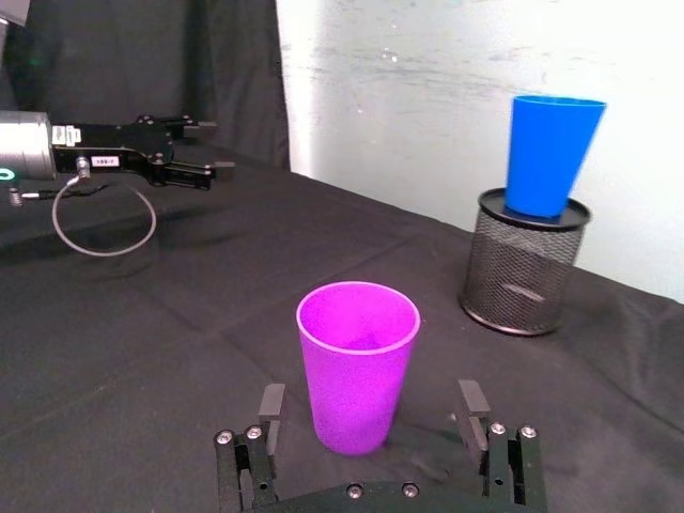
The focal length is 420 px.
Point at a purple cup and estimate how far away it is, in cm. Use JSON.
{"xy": [359, 326], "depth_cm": 25.2}
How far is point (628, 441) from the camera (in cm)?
24.9
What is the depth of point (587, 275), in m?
0.44
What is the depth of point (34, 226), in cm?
49.6
